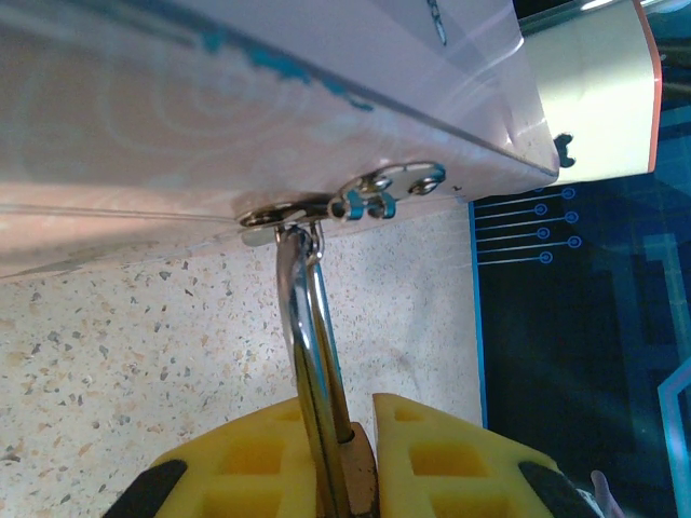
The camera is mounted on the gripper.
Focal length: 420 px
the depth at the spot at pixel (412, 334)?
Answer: 35.5 centimeters or so.
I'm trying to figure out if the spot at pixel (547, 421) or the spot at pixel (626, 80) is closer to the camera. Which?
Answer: I'd say the spot at pixel (626, 80).
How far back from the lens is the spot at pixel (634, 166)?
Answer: The depth is 39.7 centimeters.
